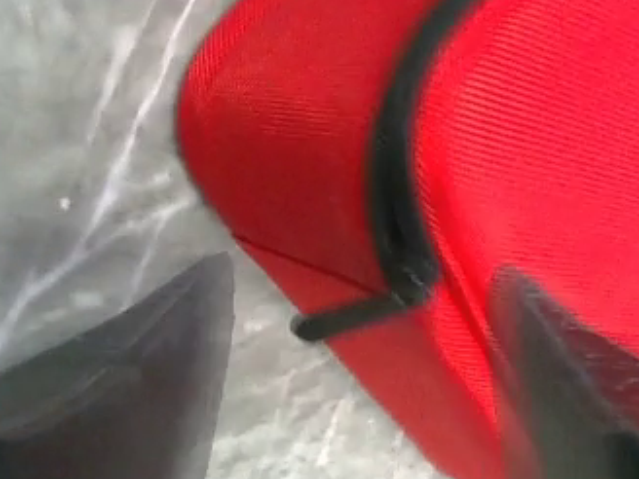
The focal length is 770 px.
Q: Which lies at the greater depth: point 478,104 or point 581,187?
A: point 581,187
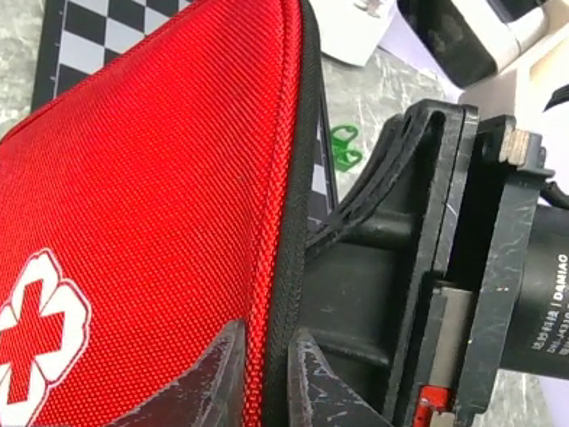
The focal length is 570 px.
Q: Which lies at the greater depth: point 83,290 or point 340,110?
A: point 340,110
